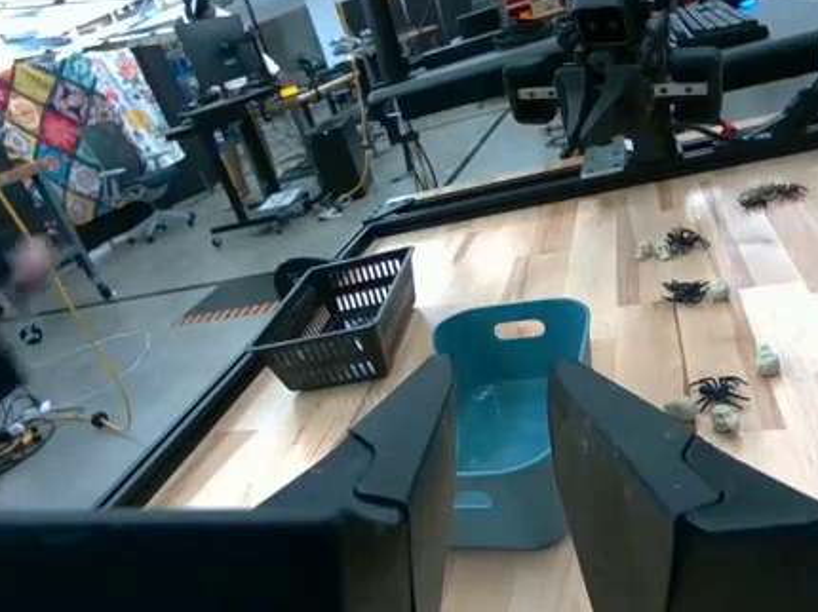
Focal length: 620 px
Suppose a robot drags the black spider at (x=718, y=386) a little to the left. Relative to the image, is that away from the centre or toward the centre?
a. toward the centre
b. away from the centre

a.

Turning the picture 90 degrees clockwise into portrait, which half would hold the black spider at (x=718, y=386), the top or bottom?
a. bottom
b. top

a.

